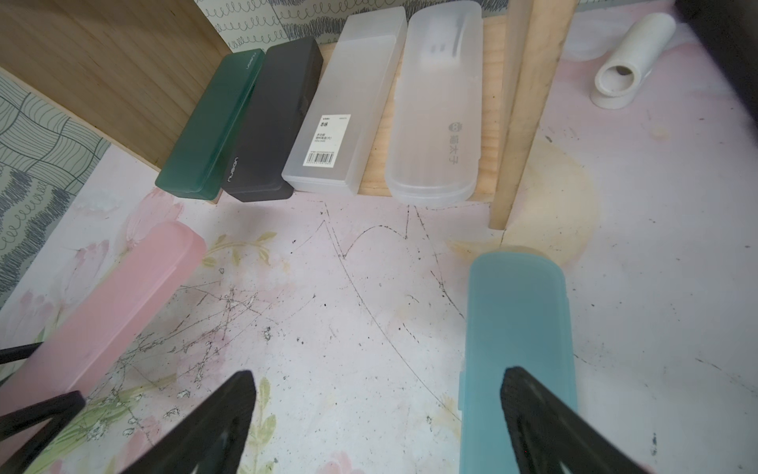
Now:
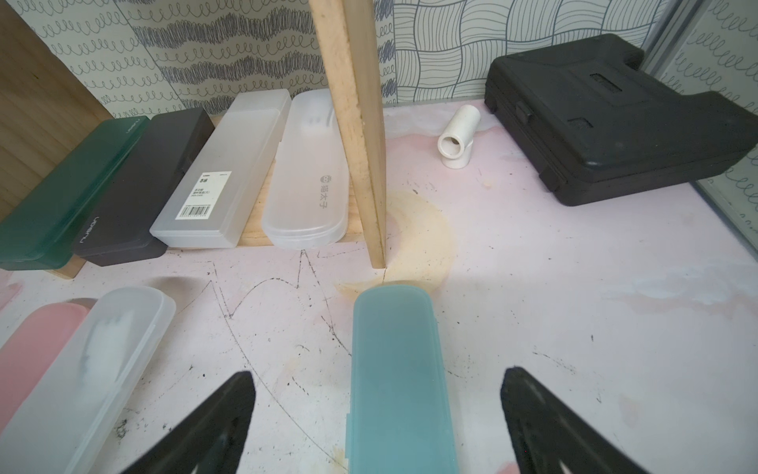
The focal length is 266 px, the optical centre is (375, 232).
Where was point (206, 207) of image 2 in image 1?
[330, 155]
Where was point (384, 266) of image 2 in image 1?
[503, 227]
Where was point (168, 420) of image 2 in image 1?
[300, 334]
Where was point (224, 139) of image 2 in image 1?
[339, 75]
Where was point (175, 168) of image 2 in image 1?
[295, 108]
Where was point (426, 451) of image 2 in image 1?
hidden
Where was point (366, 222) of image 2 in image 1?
[503, 183]
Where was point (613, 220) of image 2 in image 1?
out of view
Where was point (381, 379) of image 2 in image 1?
[498, 348]
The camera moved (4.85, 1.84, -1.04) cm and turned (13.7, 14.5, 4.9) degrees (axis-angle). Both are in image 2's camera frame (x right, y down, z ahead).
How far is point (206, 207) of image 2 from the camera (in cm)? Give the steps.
Match in image 1: (330, 155)
Lens distortion: small
Without the rotation = (330, 155) rotated by (-13.7, -14.5, -4.9) degrees = (255, 225)
Disparity in x = 255 - 206 = 49 px
Pixels from centre = 255 - 375 = -120 px
Depth = (focal length · move right - pixels from centre · move ahead) / disparity = (266 · 4.85 - (-120) · (-1.04)) / 49 = (1290.1 - 124.8) / 49 = 1165.3 / 49 = 23.8 cm
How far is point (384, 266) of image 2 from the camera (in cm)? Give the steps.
Match in image 1: (503, 227)
Lens distortion: small
Without the rotation = (503, 227) rotated by (-13.7, -14.5, -4.9) degrees = (431, 282)
Disparity in x = 431 - 384 = 47 px
Pixels from centre = 431 - 375 = 56 px
Depth = (focal length · move right - pixels from centre · move ahead) / disparity = (266 · 4.85 - 56 · (-1.04)) / 47 = (1290.1 - (-58.24)) / 47 = 1348.34 / 47 = 28.7 cm
